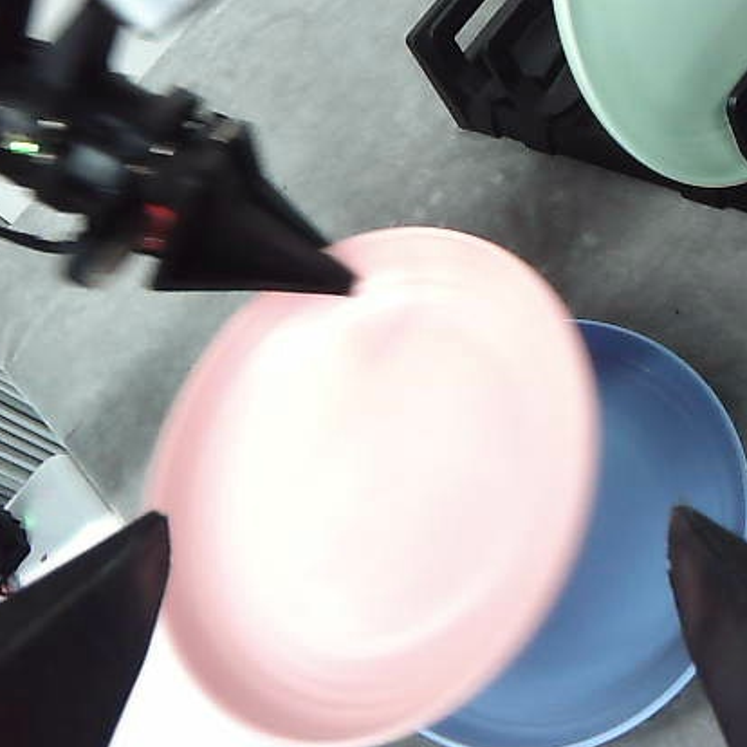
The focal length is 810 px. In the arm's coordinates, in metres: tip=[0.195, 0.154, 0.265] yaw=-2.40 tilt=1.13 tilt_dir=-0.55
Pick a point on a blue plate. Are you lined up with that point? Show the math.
Blue plate: at (607, 663)
Going straight down, the gripper lands: below the picture
Error right in the picture: about -0.044 m
Error up in the picture: about 0.051 m
Picture right, in the arm's axes = (cos(yaw), sin(yaw)) = (cos(-2.40), sin(-2.40)) = (-0.737, -0.675)
Picture up, in the arm's axes = (-sin(yaw), cos(yaw)) = (0.675, -0.737)
Move = error right * picture right + error up * picture up = -0.044 * (-0.737, -0.675) + 0.051 * (0.675, -0.737) = (0.067, -0.008) m
Target = tip + move = (0.195, 0.154) + (0.067, -0.008) = (0.262, 0.146) m
Distance to move = sqrt(0.067^2 + (-0.008)^2) = 0.067 m
Lined up (within 0.02 m)? 0.067 >= 0.02, so no
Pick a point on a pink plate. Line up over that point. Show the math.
Pink plate: at (374, 468)
Going straight down, the gripper lands: below the picture
Error right in the picture: about -0.107 m
Error up in the picture: about 0.117 m
Picture right, in the arm's axes = (cos(yaw), sin(yaw)) = (cos(-2.40), sin(-2.40)) = (-0.737, -0.675)
Picture up, in the arm's axes = (-sin(yaw), cos(yaw)) = (0.675, -0.737)
Move = error right * picture right + error up * picture up = -0.107 * (-0.737, -0.675) + 0.117 * (0.675, -0.737) = (0.158, -0.014) m
Target = tip + move = (0.195, 0.154) + (0.158, -0.014) = (0.353, 0.140) m
Distance to move = sqrt(0.158^2 + (-0.014)^2) = 0.159 m
Already lined up (within 0.02 m)? 0.159 >= 0.02, so no
